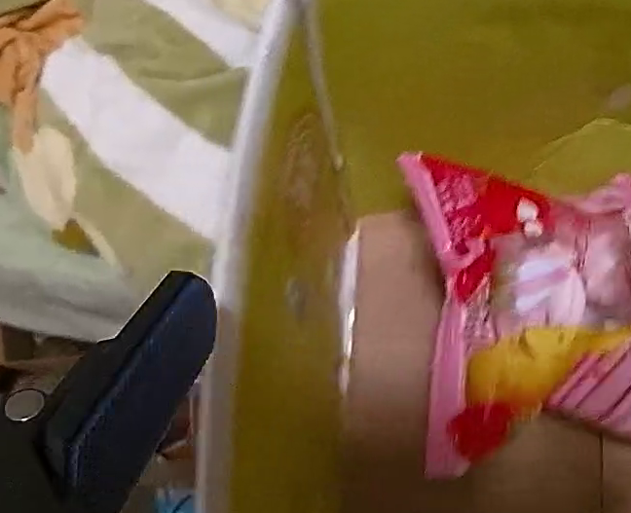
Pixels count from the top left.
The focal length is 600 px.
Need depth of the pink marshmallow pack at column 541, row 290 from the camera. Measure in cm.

It's 18.3 centimeters away.

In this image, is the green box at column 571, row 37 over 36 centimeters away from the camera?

nope

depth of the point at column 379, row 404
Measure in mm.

Looks like 241 millimeters.

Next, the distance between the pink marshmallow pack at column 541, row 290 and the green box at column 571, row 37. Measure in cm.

Looks like 8.7 centimeters.

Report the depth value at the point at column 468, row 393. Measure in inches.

7.3 inches, roughly.

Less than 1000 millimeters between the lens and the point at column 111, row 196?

yep

